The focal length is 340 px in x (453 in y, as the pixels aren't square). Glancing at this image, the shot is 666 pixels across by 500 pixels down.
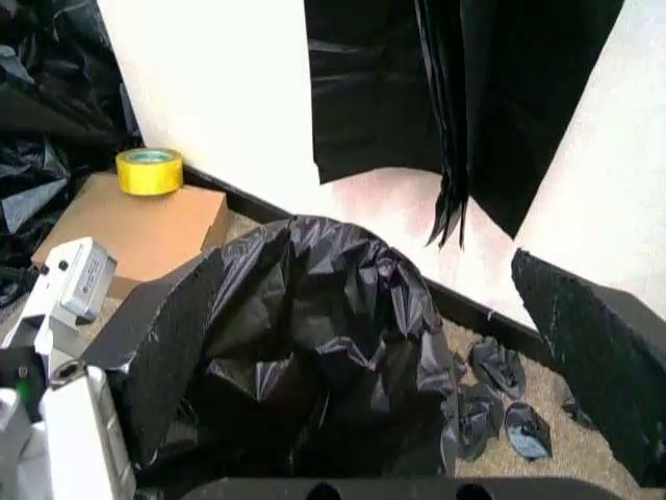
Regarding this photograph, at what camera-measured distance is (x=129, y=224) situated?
645 millimetres

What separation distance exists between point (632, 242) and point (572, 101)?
196mm

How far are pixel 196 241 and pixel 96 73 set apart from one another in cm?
36.2

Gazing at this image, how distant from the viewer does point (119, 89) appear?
737 millimetres

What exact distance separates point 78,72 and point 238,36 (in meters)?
0.401

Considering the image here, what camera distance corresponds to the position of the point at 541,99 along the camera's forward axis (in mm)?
326

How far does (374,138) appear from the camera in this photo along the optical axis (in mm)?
447

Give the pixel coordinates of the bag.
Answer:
(311, 345)

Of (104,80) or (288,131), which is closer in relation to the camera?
(288,131)

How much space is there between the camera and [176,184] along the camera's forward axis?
2.307 ft

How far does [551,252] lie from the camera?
1.510 ft

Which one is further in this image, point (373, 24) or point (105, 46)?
point (105, 46)

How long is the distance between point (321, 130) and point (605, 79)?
1.010 feet

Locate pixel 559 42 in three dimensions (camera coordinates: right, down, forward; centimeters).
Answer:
(20.6, -13.7, 29.6)

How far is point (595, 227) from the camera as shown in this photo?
0.416 m

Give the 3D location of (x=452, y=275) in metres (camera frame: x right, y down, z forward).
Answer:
(0.213, 0.033, 0.574)

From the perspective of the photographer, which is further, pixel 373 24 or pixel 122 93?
pixel 122 93

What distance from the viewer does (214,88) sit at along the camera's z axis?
595 mm
